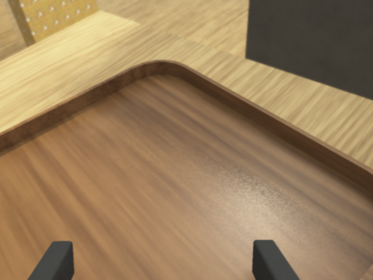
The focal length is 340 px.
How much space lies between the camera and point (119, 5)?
102.62 inches

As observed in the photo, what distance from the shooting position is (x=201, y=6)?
247.7 centimetres

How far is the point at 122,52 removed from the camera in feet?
1.037

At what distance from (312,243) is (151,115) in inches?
5.24

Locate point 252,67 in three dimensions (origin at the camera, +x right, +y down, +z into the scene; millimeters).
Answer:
(54, -60, 285)

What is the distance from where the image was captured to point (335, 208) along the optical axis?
0.182 meters

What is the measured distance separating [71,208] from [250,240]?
3.89 inches

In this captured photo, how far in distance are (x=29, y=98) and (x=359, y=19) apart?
0.521 m

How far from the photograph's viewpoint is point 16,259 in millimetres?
169

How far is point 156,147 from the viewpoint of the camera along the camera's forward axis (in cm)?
22.1

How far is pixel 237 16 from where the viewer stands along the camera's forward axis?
91.47 inches

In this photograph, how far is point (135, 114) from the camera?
24.6 cm

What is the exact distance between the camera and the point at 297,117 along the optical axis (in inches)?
9.37

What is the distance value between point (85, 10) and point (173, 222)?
1619 millimetres

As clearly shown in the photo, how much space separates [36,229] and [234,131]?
0.134 meters

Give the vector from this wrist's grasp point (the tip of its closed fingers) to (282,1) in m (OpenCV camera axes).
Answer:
(0.182, -0.301, 0.472)

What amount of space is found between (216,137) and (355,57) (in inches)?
19.02

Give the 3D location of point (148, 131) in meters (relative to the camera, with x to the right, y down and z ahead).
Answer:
(-0.026, -0.006, 0.232)

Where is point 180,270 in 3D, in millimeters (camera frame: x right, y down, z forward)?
(-3, 62, 161)
